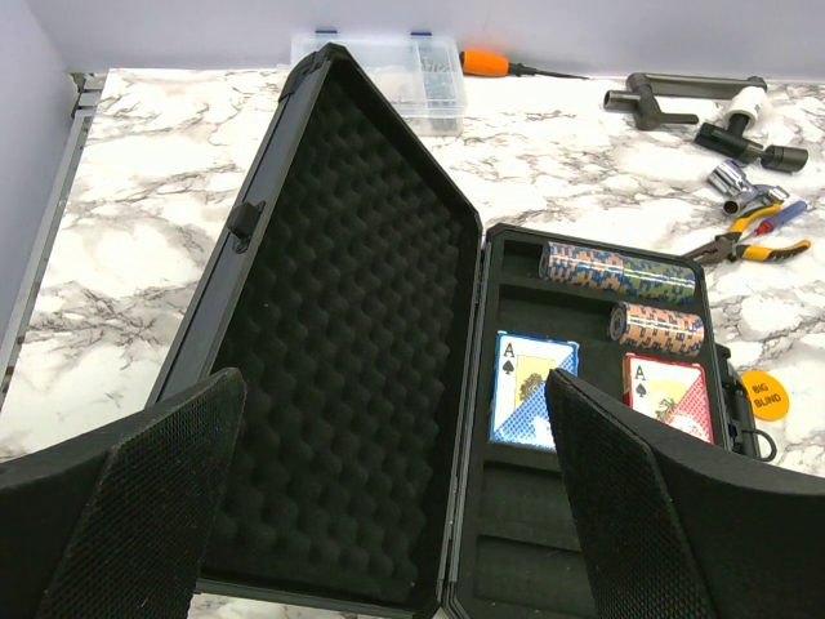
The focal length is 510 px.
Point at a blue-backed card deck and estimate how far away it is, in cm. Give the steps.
Position in the image: (525, 357)
Endpoints: (523, 444), (539, 338)
Size in the image = sqrt((539 - 523)**2 + (444 - 338)**2) = 107 px
True size ~ 8.8 cm
Distance = focal length * true size / size in the image = 510 * 8.8 / 107 = 41.9 cm
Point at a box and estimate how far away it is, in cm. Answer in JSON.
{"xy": [414, 70], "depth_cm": 61.2}
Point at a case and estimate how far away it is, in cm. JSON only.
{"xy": [356, 299], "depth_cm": 34.5}
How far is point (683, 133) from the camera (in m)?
0.645
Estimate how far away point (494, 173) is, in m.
0.582
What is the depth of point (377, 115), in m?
0.383
